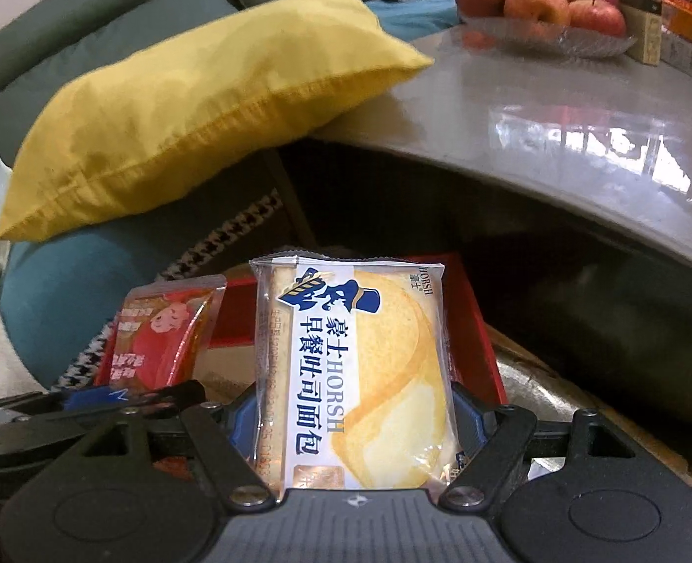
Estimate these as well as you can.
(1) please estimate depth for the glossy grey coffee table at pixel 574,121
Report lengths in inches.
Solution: Approx. 7.8 inches.
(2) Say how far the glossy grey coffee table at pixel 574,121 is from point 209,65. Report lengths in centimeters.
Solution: Approx. 27.1 centimeters.
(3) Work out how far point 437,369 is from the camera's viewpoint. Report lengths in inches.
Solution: Approx. 5.0 inches.
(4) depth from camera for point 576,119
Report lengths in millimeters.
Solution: Approx. 202 millimeters.
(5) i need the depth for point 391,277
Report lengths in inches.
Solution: Approx. 6.1 inches.
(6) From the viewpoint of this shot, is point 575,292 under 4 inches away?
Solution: Nope.
